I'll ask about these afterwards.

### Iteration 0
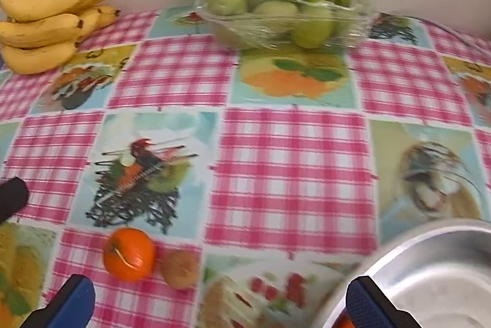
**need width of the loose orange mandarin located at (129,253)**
I'd estimate 0.036 metres.

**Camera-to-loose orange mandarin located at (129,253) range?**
0.186 metres from the camera.


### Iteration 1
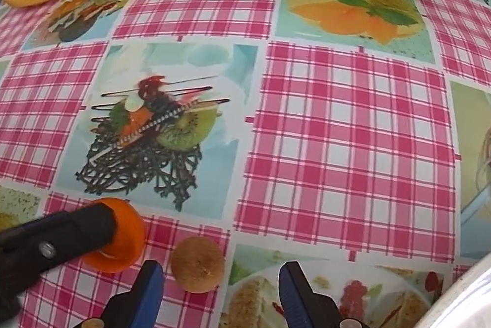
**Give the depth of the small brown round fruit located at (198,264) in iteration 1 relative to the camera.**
Maybe 0.131 metres.

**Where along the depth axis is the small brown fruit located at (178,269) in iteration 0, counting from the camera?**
Approximately 0.186 metres.

